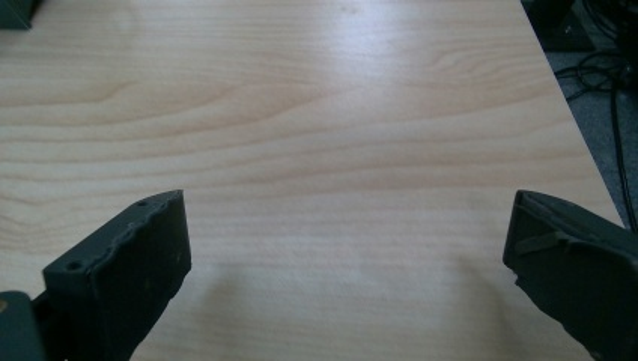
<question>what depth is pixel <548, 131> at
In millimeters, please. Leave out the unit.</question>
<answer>133</answer>
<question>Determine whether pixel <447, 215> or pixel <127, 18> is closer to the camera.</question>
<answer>pixel <447, 215></answer>
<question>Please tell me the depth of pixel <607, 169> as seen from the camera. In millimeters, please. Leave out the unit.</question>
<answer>874</answer>
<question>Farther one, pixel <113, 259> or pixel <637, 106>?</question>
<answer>pixel <637, 106></answer>
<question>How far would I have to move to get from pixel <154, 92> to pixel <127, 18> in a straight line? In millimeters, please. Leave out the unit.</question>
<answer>69</answer>
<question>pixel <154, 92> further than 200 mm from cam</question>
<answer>No.</answer>
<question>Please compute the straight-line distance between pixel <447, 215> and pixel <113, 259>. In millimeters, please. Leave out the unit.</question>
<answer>101</answer>
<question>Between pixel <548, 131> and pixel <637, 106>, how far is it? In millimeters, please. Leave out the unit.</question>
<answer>1222</answer>
